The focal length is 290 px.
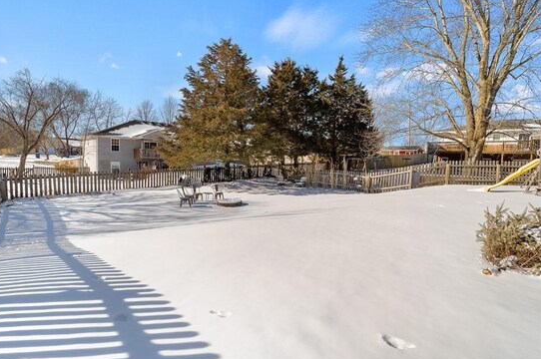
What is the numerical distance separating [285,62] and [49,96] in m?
25.9

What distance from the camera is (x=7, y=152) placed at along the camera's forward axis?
68937mm

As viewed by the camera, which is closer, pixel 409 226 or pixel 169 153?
pixel 409 226

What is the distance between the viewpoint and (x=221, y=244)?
561cm

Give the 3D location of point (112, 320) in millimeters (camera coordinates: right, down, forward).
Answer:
(-1597, 1433, 3036)

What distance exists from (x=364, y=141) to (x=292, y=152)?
6.73 metres

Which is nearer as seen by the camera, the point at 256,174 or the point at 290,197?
the point at 290,197

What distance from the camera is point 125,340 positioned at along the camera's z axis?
270 centimetres

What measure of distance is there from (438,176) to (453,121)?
4.33m

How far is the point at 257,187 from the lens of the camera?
692 inches

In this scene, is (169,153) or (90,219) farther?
(169,153)

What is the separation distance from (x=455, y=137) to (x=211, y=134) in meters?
16.2

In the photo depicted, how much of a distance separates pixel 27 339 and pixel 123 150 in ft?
114

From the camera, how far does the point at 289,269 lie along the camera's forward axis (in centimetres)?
426

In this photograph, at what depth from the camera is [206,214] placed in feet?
32.0

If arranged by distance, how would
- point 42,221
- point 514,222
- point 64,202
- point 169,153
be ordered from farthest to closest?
1. point 169,153
2. point 64,202
3. point 42,221
4. point 514,222

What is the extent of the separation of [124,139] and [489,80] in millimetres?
34163

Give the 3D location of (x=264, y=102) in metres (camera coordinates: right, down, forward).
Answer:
(-0.37, -4.91, 18.21)

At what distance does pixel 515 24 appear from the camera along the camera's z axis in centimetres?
1408

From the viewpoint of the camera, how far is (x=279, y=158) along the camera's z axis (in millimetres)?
19689

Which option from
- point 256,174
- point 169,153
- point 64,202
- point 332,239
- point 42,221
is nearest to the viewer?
point 332,239

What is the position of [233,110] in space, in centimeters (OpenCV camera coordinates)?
(-196, -372, 1549)

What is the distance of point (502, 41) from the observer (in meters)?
14.7
